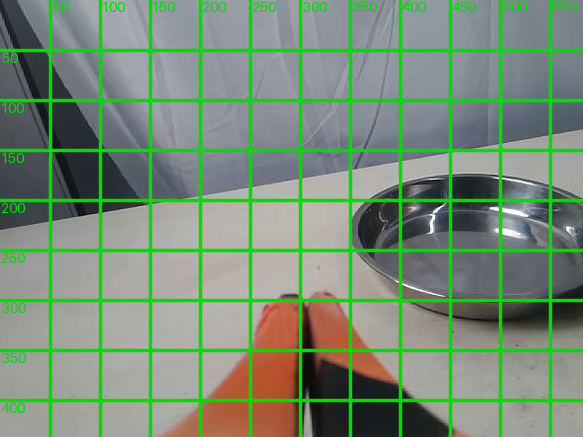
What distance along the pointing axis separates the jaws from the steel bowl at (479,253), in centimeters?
34.9 cm
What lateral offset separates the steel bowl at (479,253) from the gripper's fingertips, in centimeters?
18.3 cm to the right
